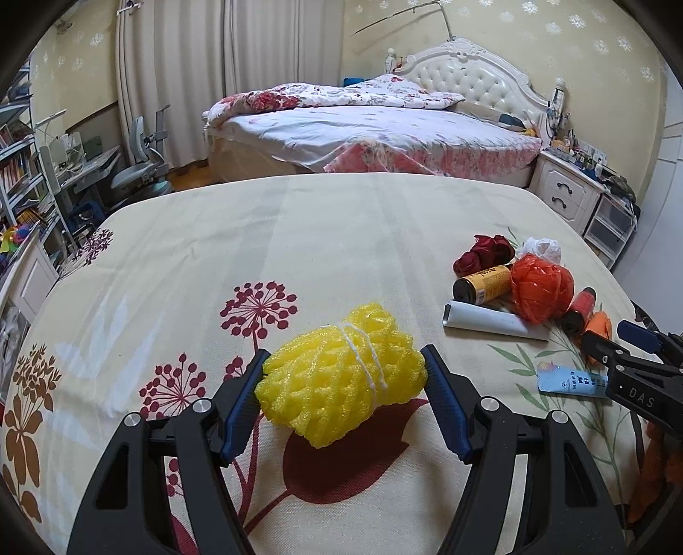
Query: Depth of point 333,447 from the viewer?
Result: It's 11.4 centimeters away.
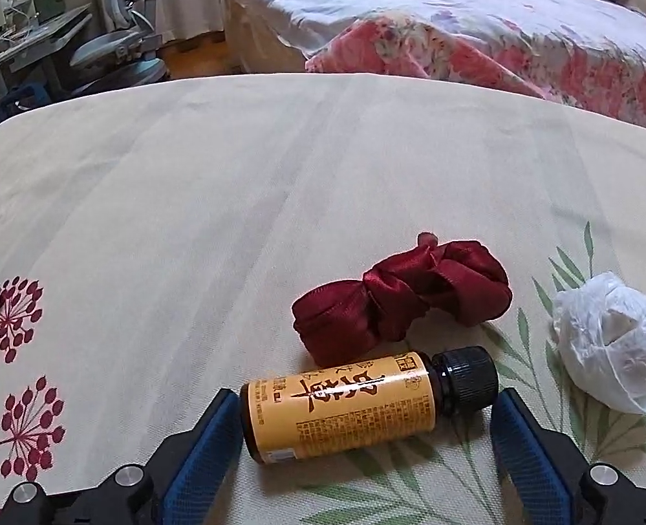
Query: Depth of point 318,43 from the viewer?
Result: It's 51.5 centimeters away.
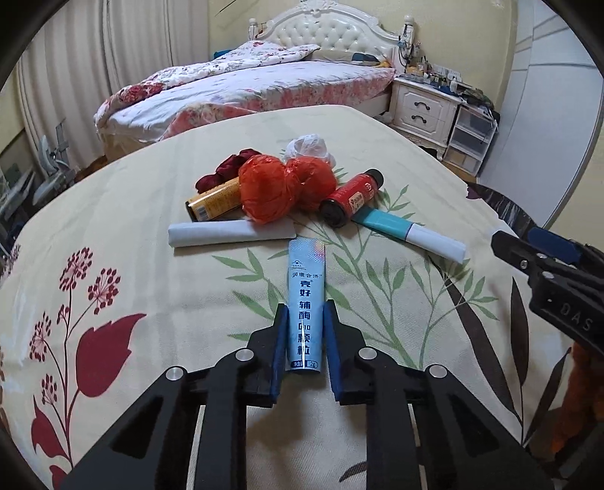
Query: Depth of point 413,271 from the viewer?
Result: It's 14.5 centimeters away.
